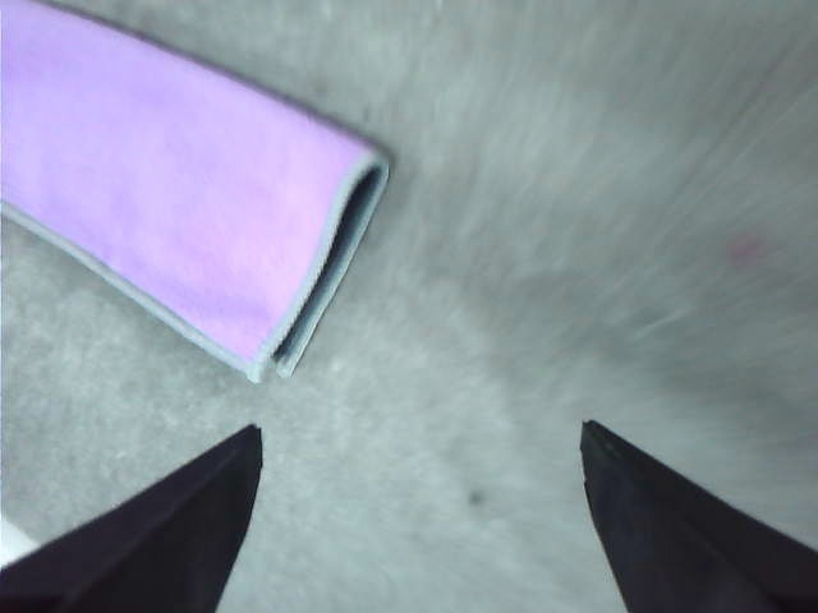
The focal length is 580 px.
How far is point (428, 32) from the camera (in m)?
0.24
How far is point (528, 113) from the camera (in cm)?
22.8
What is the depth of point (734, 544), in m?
0.08
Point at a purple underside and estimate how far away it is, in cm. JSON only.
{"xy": [200, 185], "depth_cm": 26.6}
